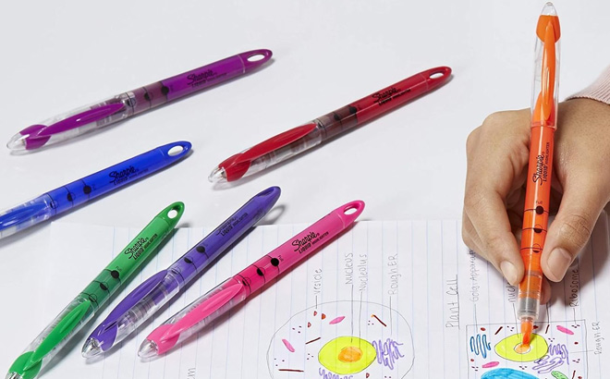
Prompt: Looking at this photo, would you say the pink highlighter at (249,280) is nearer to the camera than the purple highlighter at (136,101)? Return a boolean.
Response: True

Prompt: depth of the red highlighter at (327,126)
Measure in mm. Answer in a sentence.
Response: It's 635 mm away.

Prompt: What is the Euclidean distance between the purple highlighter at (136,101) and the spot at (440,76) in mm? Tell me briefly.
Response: About 160 mm, straight-line.

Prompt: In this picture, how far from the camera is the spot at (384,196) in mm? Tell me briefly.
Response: Approximately 602 mm.

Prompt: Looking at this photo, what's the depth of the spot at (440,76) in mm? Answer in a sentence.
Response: It's about 665 mm away.

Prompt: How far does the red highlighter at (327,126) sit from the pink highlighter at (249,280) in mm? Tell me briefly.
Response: Around 116 mm.

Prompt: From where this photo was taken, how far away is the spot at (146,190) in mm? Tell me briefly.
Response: Maybe 613 mm.

